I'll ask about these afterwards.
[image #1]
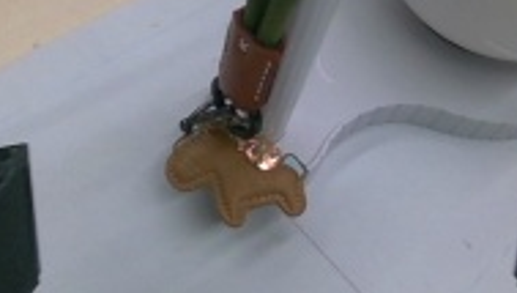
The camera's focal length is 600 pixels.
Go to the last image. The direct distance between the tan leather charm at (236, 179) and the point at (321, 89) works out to 6.4 centimeters.
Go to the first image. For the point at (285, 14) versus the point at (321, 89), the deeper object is the point at (321, 89).
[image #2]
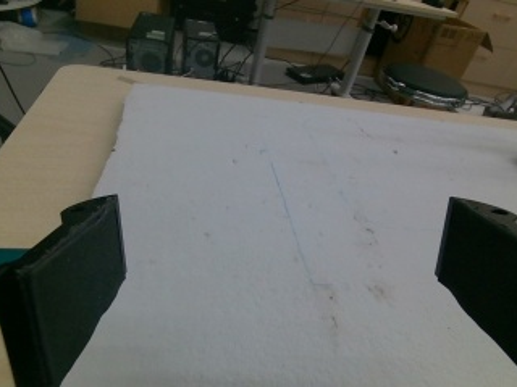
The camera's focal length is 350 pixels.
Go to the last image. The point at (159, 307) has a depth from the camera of 18.1 centimeters.
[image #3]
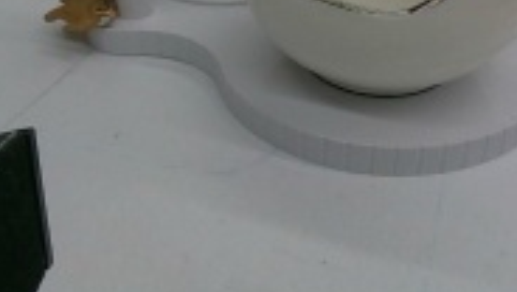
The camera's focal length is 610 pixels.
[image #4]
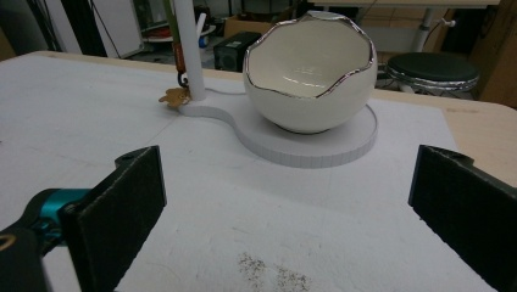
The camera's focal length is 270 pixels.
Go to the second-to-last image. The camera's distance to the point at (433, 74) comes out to 25.0 centimeters.
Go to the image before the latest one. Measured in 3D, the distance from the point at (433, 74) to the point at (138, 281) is 14.2 centimeters.
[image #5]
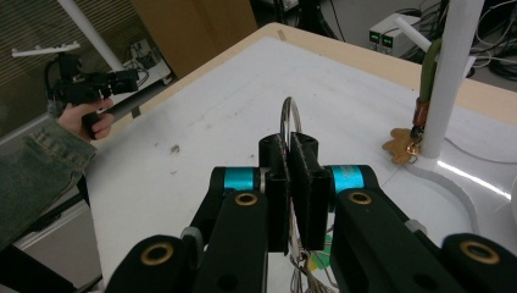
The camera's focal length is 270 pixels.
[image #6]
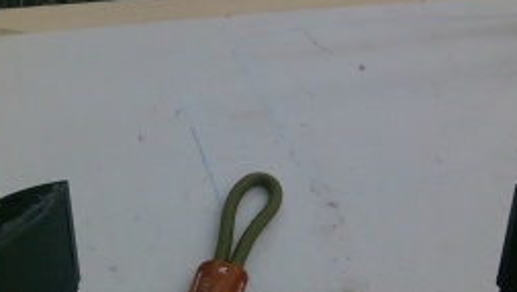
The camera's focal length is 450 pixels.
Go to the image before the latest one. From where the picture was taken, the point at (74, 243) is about 131.1 centimeters away.
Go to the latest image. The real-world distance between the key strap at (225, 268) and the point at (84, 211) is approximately 8.5 centimeters.
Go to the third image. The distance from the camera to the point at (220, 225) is 23.8 centimeters.
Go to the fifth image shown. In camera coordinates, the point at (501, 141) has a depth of 30.3 centimeters.
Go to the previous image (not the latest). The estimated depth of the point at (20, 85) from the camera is 223.7 centimeters.
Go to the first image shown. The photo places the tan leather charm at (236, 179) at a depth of 23.6 centimeters.
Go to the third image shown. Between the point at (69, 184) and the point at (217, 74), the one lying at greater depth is the point at (217, 74).
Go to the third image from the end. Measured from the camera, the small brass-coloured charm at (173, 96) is 34.8 centimeters away.
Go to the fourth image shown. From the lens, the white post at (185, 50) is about 31.5 centimeters away.
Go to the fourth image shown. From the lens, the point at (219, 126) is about 32.4 centimeters away.
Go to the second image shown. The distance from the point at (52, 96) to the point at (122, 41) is 226.1 centimeters.
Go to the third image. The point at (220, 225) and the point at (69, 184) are 7.0 centimeters apart.
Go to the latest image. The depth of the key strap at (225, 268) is 19.7 centimeters.
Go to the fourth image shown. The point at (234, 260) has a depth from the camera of 18.3 centimeters.
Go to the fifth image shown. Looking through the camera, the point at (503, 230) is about 23.6 centimeters away.
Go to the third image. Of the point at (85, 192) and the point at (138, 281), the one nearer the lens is the point at (138, 281).
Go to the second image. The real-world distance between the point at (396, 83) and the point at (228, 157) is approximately 113.6 centimeters.
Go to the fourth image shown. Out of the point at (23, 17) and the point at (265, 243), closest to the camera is the point at (265, 243).
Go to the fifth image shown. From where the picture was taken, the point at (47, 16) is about 205.8 centimeters away.
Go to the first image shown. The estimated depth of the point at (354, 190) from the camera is 26.5 centimeters.
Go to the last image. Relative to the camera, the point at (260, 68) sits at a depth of 33.8 centimeters.
